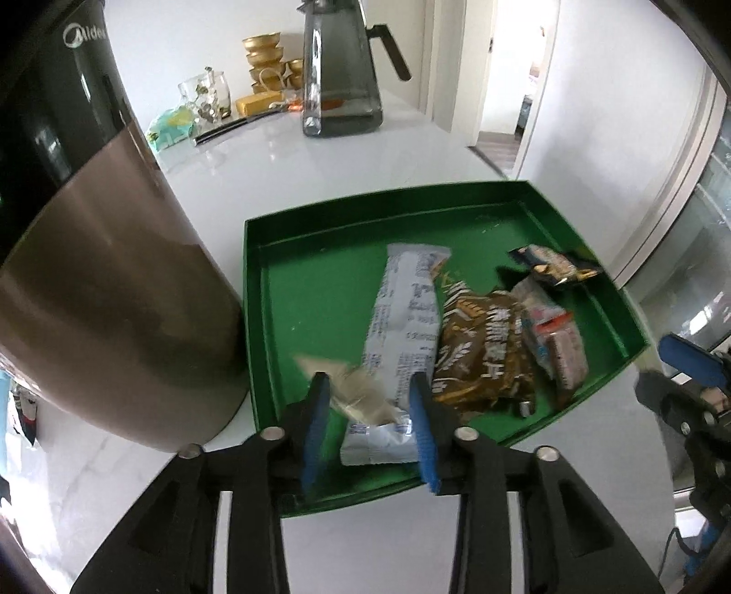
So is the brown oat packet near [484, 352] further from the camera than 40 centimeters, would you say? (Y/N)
N
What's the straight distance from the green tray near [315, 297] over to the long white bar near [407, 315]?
7.7 centimeters
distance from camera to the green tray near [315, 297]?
21.6 centimeters
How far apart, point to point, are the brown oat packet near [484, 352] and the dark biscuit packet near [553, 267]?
11.1 centimeters
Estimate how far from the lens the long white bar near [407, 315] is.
17.9 centimeters
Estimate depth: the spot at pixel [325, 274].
22.7 centimeters
